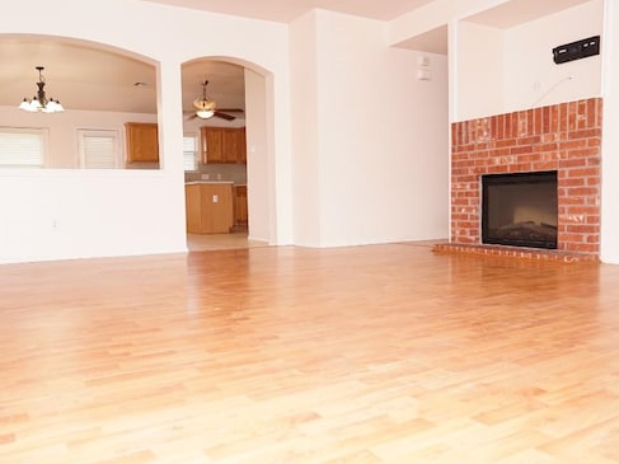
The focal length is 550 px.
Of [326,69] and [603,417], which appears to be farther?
[326,69]

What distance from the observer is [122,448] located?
1158 mm

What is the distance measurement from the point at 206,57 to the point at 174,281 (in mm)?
3133

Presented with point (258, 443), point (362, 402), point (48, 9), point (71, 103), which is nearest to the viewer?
point (258, 443)

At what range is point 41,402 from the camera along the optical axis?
1433mm

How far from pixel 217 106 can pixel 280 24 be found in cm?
418

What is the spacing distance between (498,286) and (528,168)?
2152 millimetres

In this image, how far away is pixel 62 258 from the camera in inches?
201

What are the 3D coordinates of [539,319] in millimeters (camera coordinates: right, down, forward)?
(966, 370, 2358)

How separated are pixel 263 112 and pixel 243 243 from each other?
5.42 ft

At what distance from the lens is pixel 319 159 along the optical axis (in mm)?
5936

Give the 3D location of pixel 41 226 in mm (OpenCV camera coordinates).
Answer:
(-2509, -48, 5049)

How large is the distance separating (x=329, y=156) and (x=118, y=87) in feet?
14.8

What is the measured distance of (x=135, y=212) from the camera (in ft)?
17.9

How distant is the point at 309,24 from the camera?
593 cm

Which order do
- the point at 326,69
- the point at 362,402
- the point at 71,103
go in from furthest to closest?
the point at 71,103 → the point at 326,69 → the point at 362,402

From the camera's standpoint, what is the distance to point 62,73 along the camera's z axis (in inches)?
303

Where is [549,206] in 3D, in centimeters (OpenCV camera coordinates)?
(213, -22, 501)

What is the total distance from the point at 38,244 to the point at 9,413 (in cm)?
411

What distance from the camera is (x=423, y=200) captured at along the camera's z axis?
6.79 metres

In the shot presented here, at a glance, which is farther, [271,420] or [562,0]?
[562,0]

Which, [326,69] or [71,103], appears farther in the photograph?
[71,103]

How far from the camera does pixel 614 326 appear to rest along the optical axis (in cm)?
223
